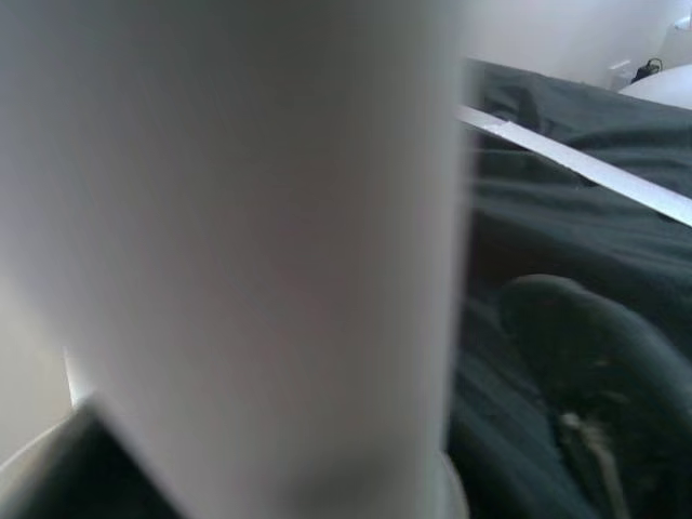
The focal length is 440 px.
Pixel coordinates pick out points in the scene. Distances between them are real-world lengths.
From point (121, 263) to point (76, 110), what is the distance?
37 millimetres

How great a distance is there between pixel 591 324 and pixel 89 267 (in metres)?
0.130

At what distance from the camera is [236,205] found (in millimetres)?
98

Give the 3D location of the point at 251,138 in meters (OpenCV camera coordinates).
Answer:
(-0.021, -0.026, 0.098)

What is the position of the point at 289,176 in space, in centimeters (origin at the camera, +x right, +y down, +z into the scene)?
(-1.3, -1.8, 10.2)

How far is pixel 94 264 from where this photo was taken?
12.5 cm

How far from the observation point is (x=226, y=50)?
0.312 feet

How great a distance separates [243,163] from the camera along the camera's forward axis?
98 mm

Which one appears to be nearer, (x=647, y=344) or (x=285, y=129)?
(x=647, y=344)

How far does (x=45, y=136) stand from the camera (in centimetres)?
10.7

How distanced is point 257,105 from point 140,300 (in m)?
0.056

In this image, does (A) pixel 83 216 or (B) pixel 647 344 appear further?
(A) pixel 83 216

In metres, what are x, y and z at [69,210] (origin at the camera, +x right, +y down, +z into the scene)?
(-0.074, -0.011, 0.117)

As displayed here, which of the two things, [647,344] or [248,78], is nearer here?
[647,344]

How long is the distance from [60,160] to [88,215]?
15 millimetres

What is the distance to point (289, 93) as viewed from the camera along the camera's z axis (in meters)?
0.101

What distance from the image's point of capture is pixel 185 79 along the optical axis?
9.5cm

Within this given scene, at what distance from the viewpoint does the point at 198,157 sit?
9.7cm

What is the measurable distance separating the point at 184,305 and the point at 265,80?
0.054 m

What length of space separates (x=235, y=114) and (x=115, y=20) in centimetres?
3.2

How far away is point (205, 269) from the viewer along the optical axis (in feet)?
0.325
